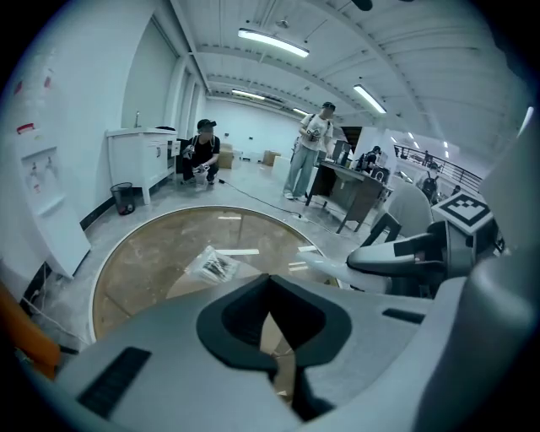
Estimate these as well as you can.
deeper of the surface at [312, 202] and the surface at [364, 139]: surface at [364, 139]
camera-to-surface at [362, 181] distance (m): 1.2
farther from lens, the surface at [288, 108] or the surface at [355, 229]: surface at [288, 108]
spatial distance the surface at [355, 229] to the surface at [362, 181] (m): 0.8
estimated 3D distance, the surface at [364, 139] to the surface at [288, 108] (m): 3.5
